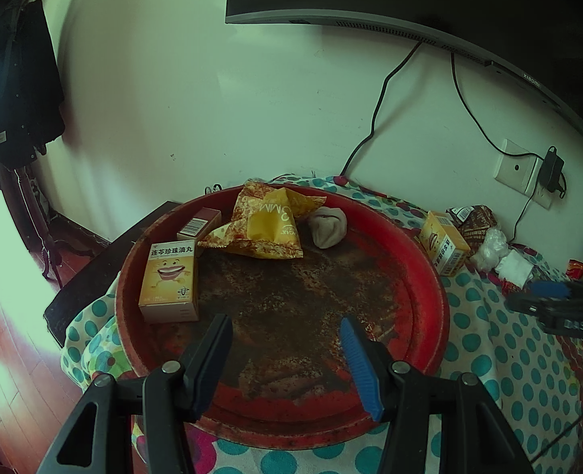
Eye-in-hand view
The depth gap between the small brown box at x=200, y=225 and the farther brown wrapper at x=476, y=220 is 6.7 centimetres.
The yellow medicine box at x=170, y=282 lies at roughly 19.8 centimetres from the camera.
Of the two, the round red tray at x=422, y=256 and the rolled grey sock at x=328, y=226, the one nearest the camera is the round red tray.
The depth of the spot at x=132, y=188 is 72.4 centimetres.
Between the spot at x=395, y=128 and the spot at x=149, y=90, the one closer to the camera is the spot at x=395, y=128.
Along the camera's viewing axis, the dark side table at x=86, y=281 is 39.0 centimetres out.
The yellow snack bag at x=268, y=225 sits 25.5 centimetres from the camera.
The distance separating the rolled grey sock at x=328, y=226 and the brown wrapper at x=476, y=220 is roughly 28.4 centimetres.
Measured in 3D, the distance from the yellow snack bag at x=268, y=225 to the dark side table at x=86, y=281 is 45.3 centimetres.
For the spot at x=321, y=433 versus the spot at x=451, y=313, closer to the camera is the spot at x=321, y=433.
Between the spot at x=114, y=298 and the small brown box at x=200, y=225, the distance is 17.2 centimetres.
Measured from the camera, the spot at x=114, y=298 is 27.0 centimetres away.
